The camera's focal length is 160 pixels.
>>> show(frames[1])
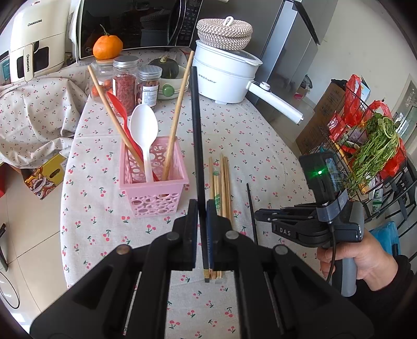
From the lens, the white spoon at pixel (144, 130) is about 18.8 centimetres away.
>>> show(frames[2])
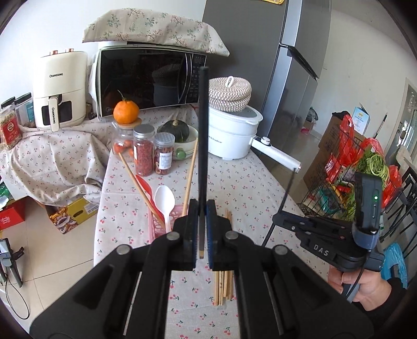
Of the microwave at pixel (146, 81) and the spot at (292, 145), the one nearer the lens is the microwave at pixel (146, 81).
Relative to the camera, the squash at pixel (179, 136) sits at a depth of 52.4 centimetres.
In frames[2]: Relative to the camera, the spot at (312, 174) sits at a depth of 104.1 centimetres.
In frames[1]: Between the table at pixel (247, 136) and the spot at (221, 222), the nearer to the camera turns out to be the spot at (221, 222).
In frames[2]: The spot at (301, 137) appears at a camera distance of 198.1 centimetres.
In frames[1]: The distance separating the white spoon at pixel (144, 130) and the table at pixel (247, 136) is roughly 32.4 centimetres.
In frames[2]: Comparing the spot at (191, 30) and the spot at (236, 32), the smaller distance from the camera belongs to the spot at (191, 30).
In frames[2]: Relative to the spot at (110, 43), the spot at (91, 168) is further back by 18.3 centimetres.
